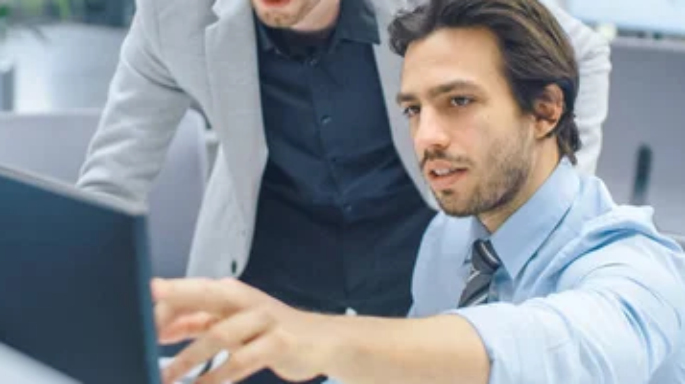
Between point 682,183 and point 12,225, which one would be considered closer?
point 12,225

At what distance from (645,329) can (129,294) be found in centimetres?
52

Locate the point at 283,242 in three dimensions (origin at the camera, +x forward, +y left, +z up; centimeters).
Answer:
(183, 9, -8)

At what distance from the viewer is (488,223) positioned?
1.34 metres

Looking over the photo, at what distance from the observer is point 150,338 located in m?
0.72

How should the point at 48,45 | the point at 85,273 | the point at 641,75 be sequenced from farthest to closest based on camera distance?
the point at 48,45
the point at 641,75
the point at 85,273

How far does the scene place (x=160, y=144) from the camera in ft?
5.67

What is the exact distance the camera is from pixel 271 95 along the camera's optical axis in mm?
1751

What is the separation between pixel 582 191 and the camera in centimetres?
129

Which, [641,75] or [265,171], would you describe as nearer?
[265,171]

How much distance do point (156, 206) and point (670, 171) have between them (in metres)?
1.38

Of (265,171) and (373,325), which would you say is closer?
(373,325)

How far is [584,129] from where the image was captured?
5.39 feet

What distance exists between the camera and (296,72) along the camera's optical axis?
172 centimetres

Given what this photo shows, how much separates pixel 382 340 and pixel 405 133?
90cm

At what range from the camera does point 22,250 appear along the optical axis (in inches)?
31.5

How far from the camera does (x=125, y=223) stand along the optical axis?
69 cm

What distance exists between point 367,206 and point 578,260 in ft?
2.00

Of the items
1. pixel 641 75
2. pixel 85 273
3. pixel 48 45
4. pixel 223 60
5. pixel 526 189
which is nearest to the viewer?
pixel 85 273

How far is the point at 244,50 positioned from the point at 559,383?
86 centimetres

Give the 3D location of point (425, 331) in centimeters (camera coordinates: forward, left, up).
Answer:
(89, -6, -10)

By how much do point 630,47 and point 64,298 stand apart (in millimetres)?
2423

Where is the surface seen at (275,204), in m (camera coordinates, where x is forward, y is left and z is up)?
(1.82, 0.10, -0.02)
